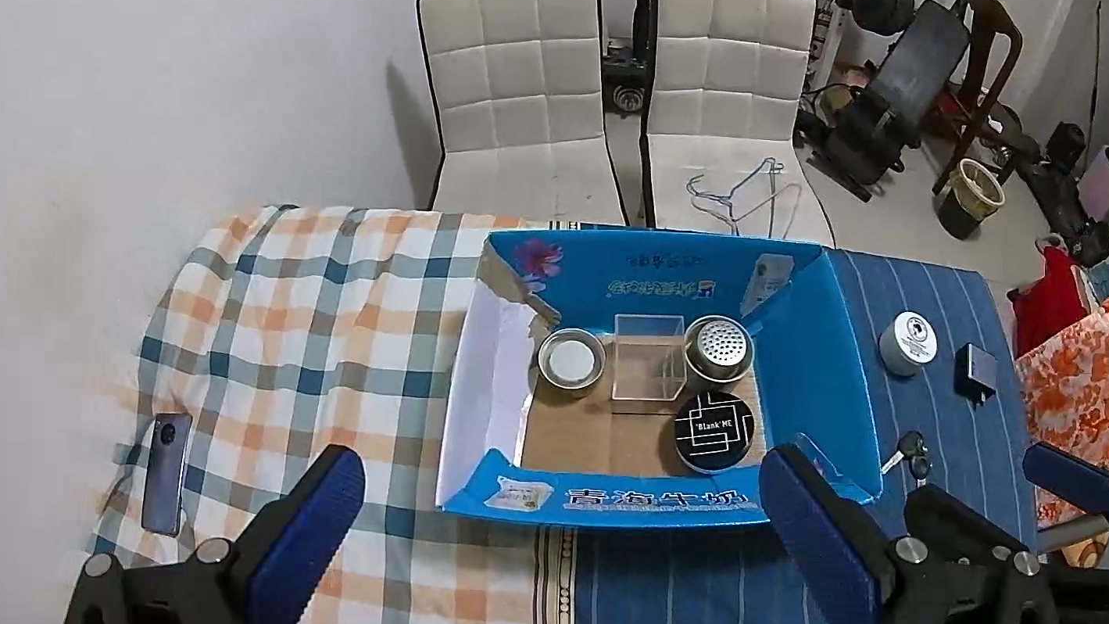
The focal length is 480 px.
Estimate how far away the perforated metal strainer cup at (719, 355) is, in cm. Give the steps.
Actual size ≈ 6.3 cm
Edge pixels: (714, 315), (724, 384)
Apparent size = sqrt((724 - 714)^2 + (384 - 315)^2) = 70 px
Distance = focal length * actual size / apparent size = 480 * 6.3 / 70 = 43.2 cm
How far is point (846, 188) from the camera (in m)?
1.54
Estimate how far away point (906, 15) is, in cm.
117.6
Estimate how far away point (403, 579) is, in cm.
36.1
